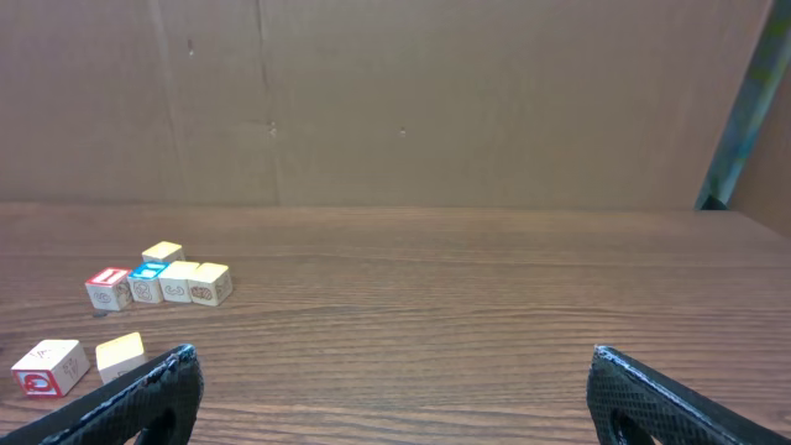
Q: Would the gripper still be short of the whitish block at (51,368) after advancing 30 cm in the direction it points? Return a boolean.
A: false
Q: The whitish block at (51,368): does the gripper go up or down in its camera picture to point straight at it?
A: down
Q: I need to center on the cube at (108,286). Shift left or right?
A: left
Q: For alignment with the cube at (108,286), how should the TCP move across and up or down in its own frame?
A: left 27.9 cm; down 14.8 cm
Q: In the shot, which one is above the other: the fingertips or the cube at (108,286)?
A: the cube at (108,286)
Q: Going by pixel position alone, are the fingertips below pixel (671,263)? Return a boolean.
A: true
